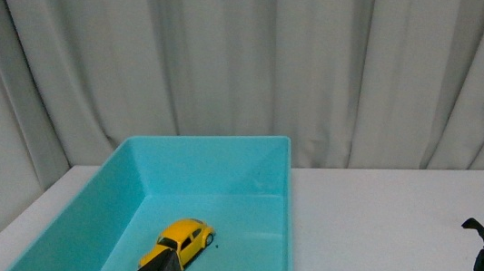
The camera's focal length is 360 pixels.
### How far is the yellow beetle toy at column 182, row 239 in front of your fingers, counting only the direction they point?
0.244 meters.

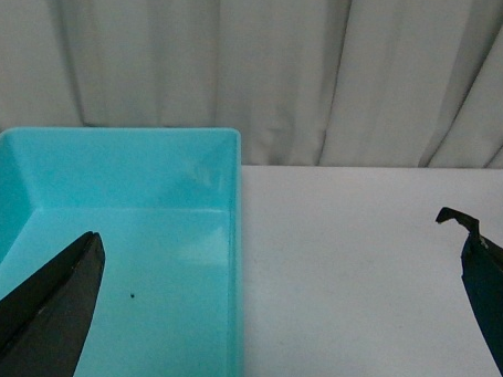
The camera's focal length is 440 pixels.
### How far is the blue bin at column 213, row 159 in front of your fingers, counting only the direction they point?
0.317 meters.

